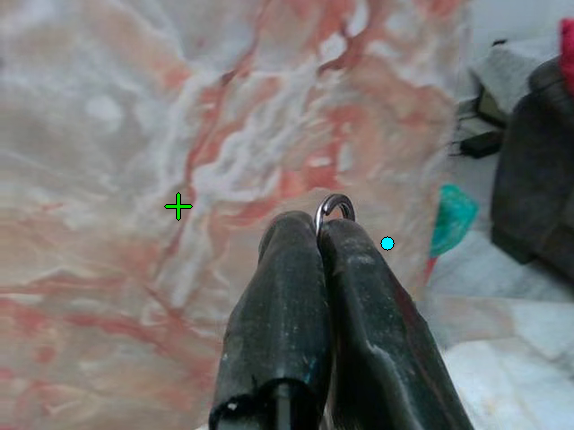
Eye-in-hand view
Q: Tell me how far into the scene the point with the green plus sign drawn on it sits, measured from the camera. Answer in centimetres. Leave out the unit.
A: 35.2
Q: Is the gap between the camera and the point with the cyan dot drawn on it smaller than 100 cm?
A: yes
